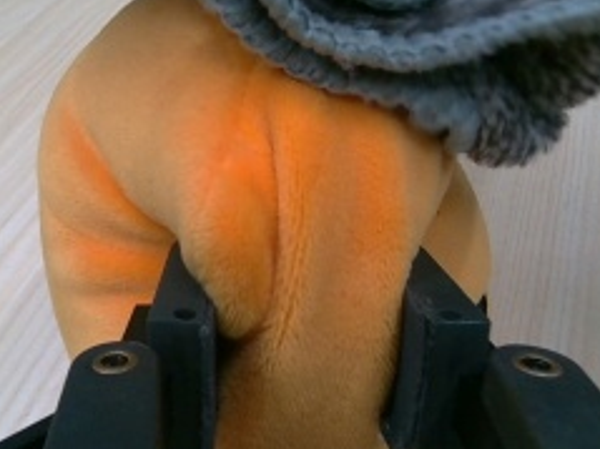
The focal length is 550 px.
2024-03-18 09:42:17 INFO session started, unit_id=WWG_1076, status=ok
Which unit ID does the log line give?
The log line gives the unit ID WWG_1076.
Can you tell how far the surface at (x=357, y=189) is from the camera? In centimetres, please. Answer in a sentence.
It's about 8.4 centimeters away.
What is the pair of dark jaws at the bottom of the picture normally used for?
Gripping and holding objects
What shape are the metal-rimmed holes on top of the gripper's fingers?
Round
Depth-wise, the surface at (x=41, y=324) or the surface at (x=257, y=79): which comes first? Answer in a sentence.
The surface at (x=257, y=79) is nearer the lens.
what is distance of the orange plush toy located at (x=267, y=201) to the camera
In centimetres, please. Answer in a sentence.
Its depth is about 8.2 centimeters.
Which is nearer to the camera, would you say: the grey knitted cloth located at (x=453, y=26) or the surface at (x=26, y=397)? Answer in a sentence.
Pretty sure it's the grey knitted cloth located at (x=453, y=26).
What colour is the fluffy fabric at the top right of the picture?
The fluffy fabric is grey.
